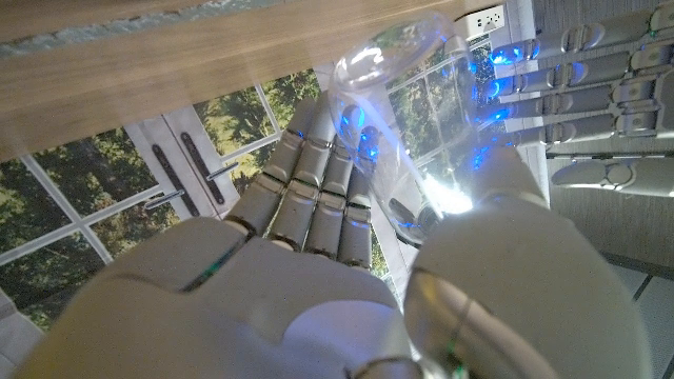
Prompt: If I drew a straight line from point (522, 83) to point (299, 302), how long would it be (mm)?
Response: 286 mm

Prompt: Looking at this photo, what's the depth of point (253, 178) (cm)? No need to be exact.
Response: 45 cm

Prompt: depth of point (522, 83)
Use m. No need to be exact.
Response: 0.23 m

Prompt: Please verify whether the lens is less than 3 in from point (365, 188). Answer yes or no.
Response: No

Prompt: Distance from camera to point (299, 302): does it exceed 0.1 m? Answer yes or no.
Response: No

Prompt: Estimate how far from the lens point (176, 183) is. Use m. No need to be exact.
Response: 0.40 m

